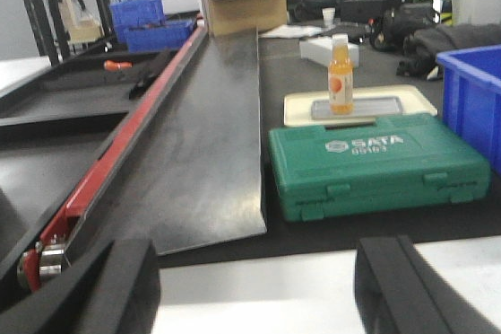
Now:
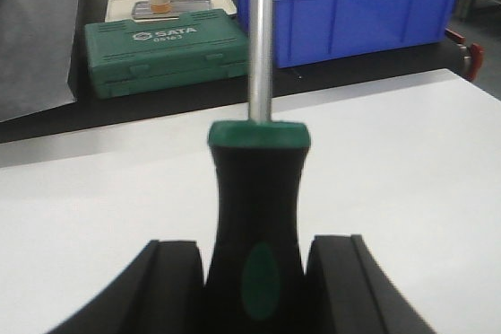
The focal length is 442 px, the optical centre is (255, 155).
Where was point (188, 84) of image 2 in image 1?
[396, 209]
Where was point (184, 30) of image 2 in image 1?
[387, 141]
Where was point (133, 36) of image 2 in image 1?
[326, 146]
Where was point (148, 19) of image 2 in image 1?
[329, 120]
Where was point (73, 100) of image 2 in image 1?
[265, 228]
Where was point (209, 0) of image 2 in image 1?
[397, 98]
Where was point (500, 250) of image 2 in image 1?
out of view
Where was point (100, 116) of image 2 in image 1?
[287, 243]
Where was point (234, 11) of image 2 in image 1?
[433, 112]
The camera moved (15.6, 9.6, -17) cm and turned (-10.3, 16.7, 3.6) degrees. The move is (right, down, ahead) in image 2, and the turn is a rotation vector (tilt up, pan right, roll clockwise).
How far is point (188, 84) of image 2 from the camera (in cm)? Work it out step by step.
In image 1: (396, 209)
Lens distortion: small
Corrected for the turn = (396, 209) rotated by (10.3, -16.7, -3.6) degrees = (263, 124)
Shift in x = 263 − 188 = 75 px
Pixels from centre = 263 − 255 = 8 px
Depth = (focal length × move right − pixels from centre × move ahead) ÷ shift = (442 × 15.6 − 8 × (-17)) ÷ 75 = (6895.2 − (-136)) ÷ 75 = 7031.2 ÷ 75 = 93.7 cm
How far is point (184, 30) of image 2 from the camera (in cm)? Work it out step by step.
In image 1: (387, 141)
Lens distortion: small
Corrected for the turn = (387, 141) rotated by (10.3, -16.7, -3.6) degrees = (252, 58)
Shift in x = 252 − 184 = 68 px
Pixels from centre = 252 − 255 = -3 px
Depth = (focal length × move right − pixels from centre × move ahead) ÷ shift = (442 × 15.6 − (-3) × (-17)) ÷ 68 = (6895.2 − 51) ÷ 68 = 6844.2 ÷ 68 = 100.6 cm
